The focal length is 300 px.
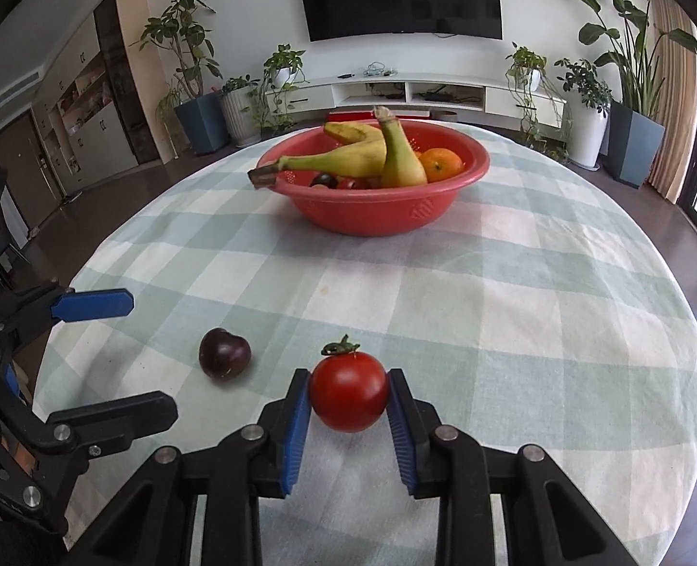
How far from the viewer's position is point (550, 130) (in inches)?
54.89

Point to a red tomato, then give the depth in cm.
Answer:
(349, 391), 9.9 cm

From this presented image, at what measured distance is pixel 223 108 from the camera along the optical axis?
1.875 metres

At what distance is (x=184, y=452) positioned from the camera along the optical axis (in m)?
0.120

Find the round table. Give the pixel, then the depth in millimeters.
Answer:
[539,281], 174 millimeters

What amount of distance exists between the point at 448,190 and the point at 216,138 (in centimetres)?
258.8

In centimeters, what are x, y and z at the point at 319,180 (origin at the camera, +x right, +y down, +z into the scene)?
(-2.7, -9.6, 26.3)

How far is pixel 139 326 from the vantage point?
19.0cm

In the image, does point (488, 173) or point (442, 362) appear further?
point (488, 173)

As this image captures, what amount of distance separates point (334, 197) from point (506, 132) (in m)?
2.200

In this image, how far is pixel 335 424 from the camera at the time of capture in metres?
0.101

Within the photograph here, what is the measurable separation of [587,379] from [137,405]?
215mm

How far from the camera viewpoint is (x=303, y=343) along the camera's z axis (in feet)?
0.543

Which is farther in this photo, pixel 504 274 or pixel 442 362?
pixel 504 274

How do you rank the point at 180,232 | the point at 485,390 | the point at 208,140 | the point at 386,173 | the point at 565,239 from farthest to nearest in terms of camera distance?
1. the point at 208,140
2. the point at 180,232
3. the point at 565,239
4. the point at 386,173
5. the point at 485,390

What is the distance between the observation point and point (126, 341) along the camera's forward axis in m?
0.180

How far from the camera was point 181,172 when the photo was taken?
2.054 m

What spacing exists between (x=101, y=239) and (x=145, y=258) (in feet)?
6.711

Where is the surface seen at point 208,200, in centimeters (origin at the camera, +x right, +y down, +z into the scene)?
(-16.9, -10.2, 32.2)
